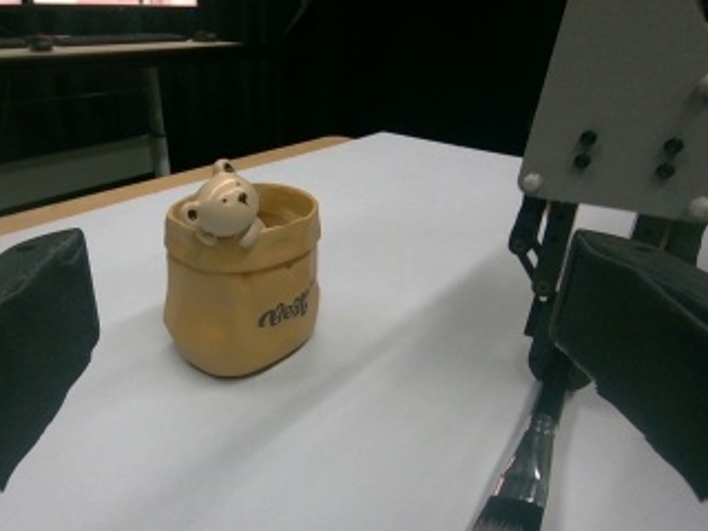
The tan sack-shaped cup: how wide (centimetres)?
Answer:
7.4 centimetres.
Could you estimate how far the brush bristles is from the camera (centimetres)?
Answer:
17.3 centimetres.
